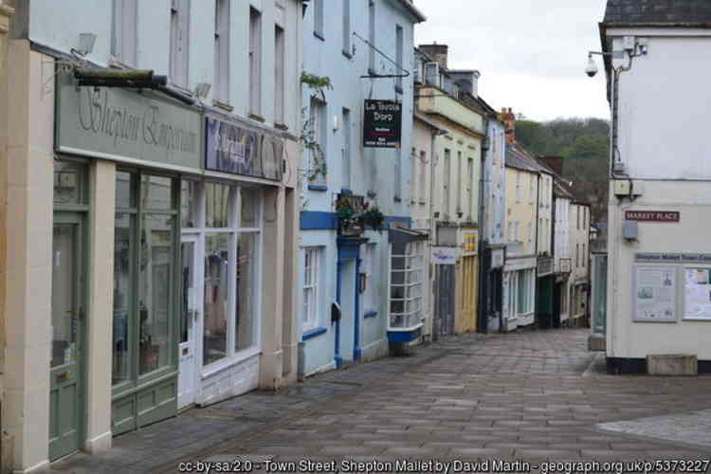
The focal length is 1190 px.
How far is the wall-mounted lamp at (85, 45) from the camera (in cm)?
1095.3
